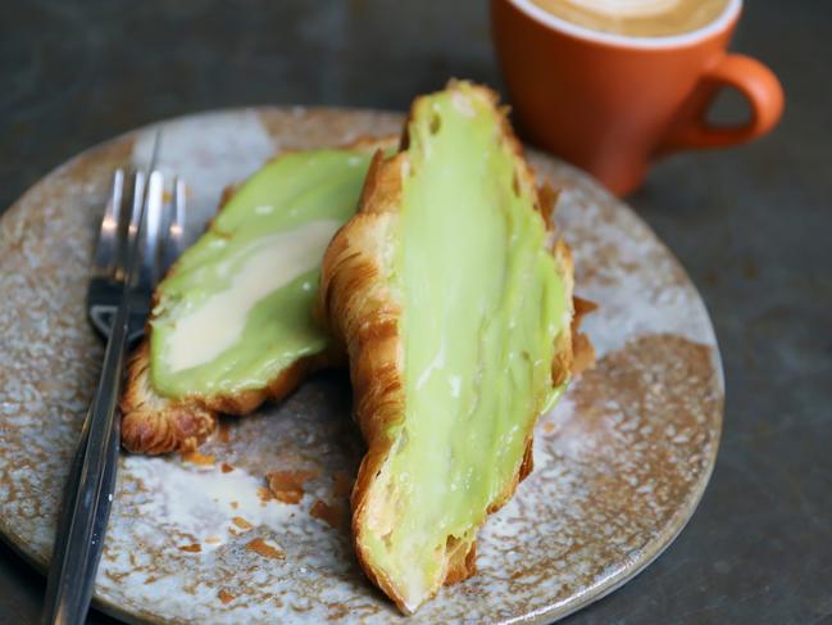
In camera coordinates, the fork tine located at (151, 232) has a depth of 0.491 metres.
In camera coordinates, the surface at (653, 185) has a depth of 0.594 metres.
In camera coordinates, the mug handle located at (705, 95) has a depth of 0.564 metres.
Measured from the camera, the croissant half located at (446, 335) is 0.443 metres away.
